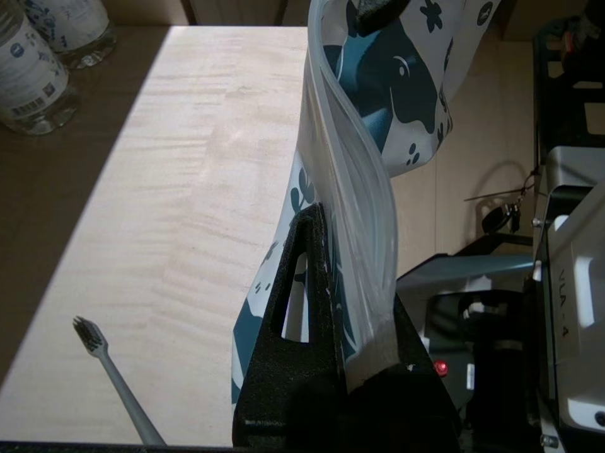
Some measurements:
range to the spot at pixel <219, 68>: 366 millimeters
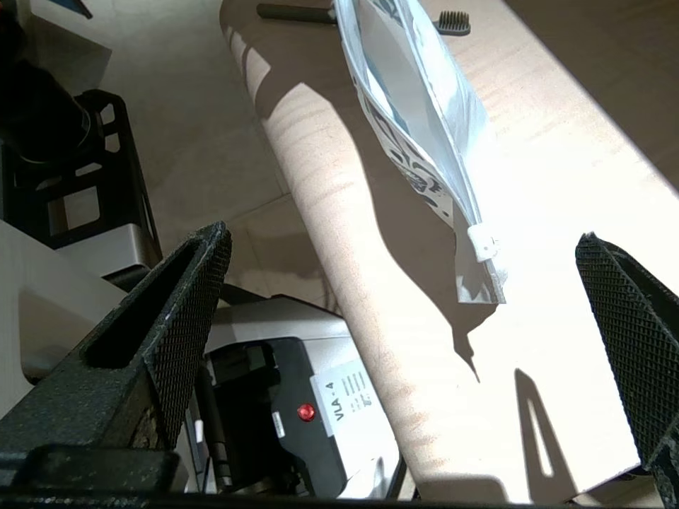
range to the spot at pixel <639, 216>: 259 millimeters
